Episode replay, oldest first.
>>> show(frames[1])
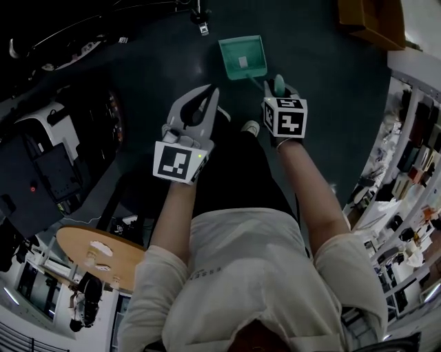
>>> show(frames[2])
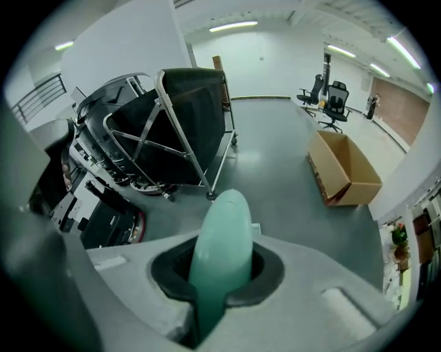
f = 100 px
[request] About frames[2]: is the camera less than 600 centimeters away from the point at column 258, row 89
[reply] yes
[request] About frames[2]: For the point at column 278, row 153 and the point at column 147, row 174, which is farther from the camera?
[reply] point at column 278, row 153
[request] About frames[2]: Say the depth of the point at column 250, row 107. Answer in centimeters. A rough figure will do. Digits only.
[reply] 225
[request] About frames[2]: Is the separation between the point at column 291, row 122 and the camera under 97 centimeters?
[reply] no
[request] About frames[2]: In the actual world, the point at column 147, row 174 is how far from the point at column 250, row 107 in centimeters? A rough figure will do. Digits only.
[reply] 266
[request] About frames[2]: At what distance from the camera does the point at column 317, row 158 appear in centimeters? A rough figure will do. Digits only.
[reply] 68
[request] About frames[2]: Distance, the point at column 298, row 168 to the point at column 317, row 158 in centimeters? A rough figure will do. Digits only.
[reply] 20
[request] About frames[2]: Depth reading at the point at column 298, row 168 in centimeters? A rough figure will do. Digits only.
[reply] 84
